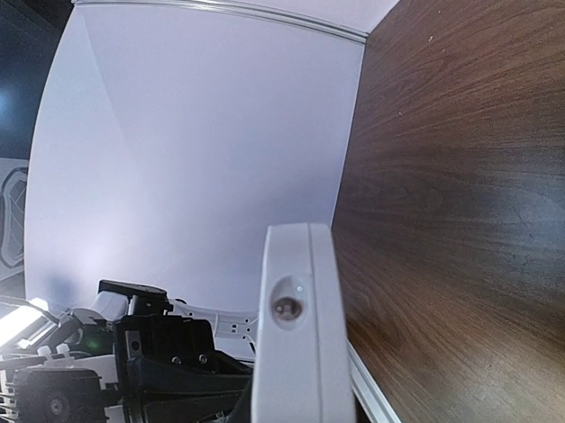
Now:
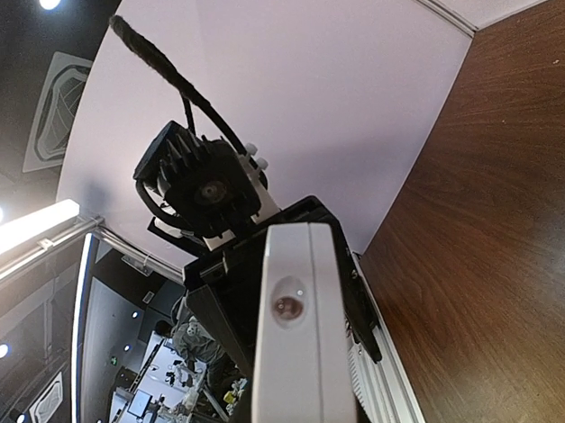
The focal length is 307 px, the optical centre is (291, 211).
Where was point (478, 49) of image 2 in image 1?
[371, 53]
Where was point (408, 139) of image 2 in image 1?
[329, 159]
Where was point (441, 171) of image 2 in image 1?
[361, 180]
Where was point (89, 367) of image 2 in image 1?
out of view
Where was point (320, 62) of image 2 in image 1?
[227, 113]
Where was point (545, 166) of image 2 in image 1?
[441, 140]
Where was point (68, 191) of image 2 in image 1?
[35, 291]
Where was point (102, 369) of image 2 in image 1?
out of view
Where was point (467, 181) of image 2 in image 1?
[382, 181]
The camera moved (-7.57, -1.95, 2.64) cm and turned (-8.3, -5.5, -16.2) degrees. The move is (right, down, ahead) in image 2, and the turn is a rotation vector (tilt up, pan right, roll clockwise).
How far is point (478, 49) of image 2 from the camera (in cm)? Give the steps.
Match in image 1: (371, 53)
Lens distortion: too large to triangulate
Estimated depth ~ 57.0 cm
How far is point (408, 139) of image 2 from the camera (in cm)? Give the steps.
Match in image 1: (329, 159)
Lens distortion: too large to triangulate
Estimated depth ~ 73.3 cm
